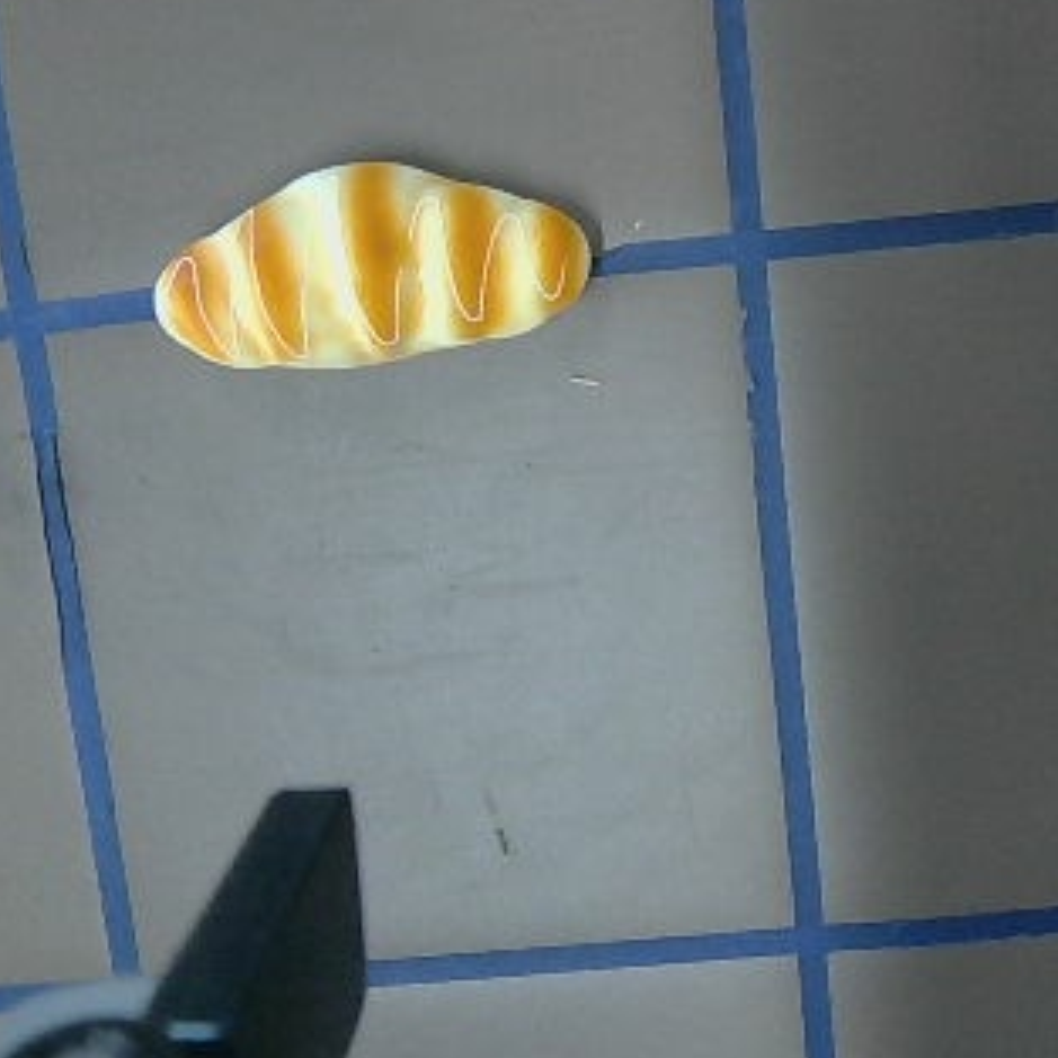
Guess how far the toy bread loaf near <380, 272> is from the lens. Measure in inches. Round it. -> around 19 in
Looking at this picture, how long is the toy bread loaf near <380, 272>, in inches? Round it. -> around 5 in
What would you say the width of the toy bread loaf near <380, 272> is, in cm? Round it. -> around 6 cm
